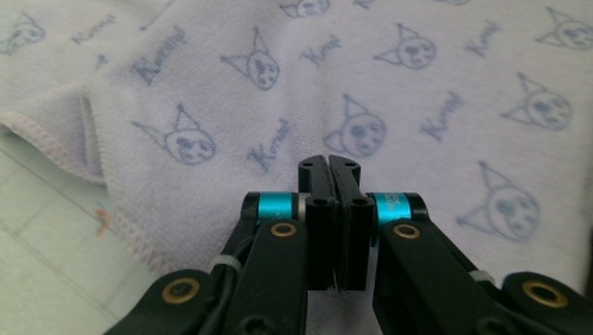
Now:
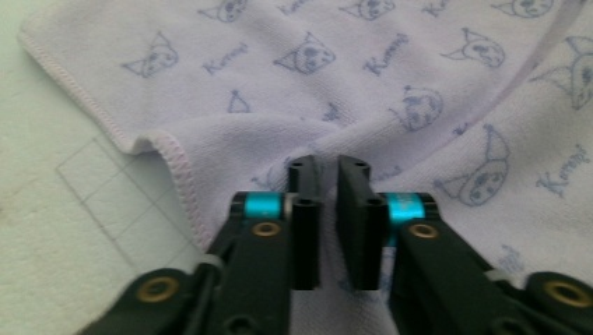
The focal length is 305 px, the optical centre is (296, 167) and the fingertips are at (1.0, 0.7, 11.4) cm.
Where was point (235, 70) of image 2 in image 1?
[103, 39]
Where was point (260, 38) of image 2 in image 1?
[127, 9]
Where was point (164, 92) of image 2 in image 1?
[30, 65]
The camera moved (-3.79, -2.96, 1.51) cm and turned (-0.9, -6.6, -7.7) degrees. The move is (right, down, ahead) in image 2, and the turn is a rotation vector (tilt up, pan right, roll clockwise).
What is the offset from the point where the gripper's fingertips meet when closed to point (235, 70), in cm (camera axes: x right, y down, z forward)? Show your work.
In image 1: (103, 39)
Lens distortion: small
Without the rotation = (103, 39) rotated by (0.9, 6.6, 7.7) degrees = (165, 20)
Shift in x = 165 − 235 = -70 px
Pixels from centre = 165 − 296 = -131 px
Depth = (focal length × move right − pixels from centre × move ahead) ÷ shift = (305 × (-3.79) − (-131) × 1.51) ÷ (-70) = (-1155.95 − (-197.81)) ÷ (-70) = -958.14 ÷ (-70) = 13.7 cm
Right of the camera = (x − centre x) × depth ÷ focal length = (235 − 296) × 13.7 ÷ 305 = -2.7 cm
Down from the camera = (y − centre y) × depth ÷ focal length = (70 − 167) × 13.7 ÷ 305 = -4.4 cm
Offset = (right, down, depth) − fingertips = (-2.7, -4.4, 13.7) − (1.0, 0.7, 11.4) = (-3.7, -5.1, 2.3) cm
Would the fingertips close on that exact spot? no
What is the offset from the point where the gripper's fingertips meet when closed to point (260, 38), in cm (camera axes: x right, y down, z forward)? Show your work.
In image 1: (127, 9)
Lens distortion: small
Without the rotation = (127, 9) rotated by (0.9, 6.6, 7.7) degrees = (191, -7)
Shift in x = 191 − 260 = -69 px
Pixels from centre = 191 − 296 = -105 px
Depth = (focal length × move right − pixels from centre × move ahead) ÷ shift = (305 × (-3.79) − (-105) × 1.51) ÷ (-69) = (-1155.95 − (-158.55)) ÷ (-69) = -997.4 ÷ (-69) = 14.5 cm
Right of the camera = (x − centre x) × depth ÷ focal length = (260 − 296) × 14.5 ÷ 305 = -1.7 cm
Down from the camera = (y − centre y) × depth ÷ focal length = (38 − 167) × 14.5 ÷ 305 = -6.1 cm
Offset = (right, down, depth) − fingertips = (-1.7, -6.1, 14.5) − (1.0, 0.7, 11.4) = (-2.7, -6.8, 3.1) cm
Would the fingertips close on that exact spot? no
